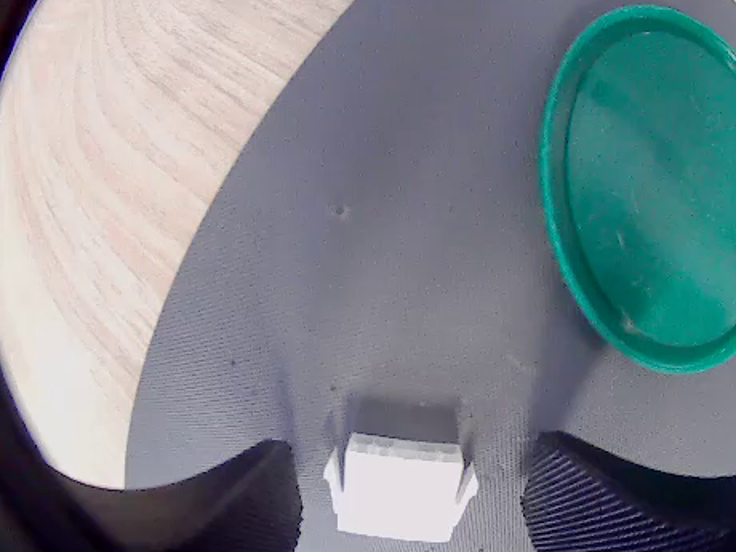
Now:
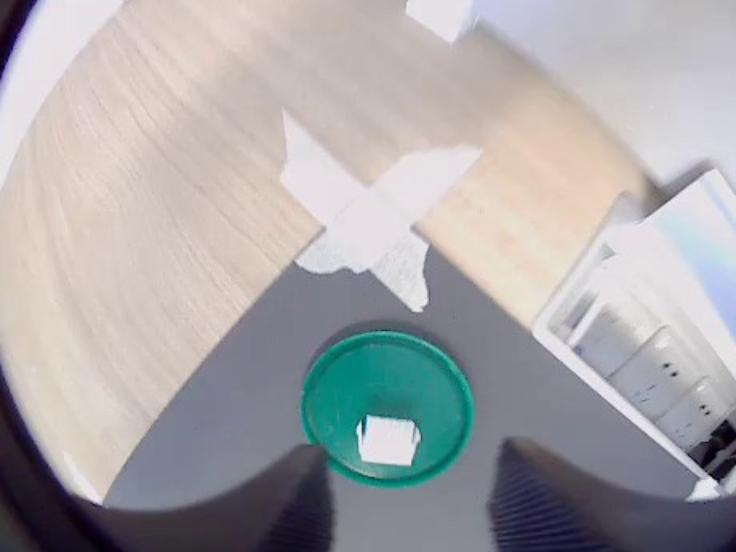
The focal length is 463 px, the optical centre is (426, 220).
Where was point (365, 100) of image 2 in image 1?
out of view
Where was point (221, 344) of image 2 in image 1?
[292, 92]
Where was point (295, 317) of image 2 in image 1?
out of view
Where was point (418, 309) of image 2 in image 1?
out of view
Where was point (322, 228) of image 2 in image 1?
out of view
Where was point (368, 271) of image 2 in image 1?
out of view
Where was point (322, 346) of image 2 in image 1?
[551, 40]
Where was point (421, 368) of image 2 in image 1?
[718, 84]
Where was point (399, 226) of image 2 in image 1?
out of view
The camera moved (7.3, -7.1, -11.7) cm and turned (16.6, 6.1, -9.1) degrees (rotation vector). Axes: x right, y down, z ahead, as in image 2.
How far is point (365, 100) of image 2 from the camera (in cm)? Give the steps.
Same point in image 1: out of view, so can't triangulate
Estimated depth ~ 25.6 cm
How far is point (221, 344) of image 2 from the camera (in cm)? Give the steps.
Same point in image 1: (292, 92)
Lens distortion: too large to triangulate
Estimated depth ~ 20.5 cm
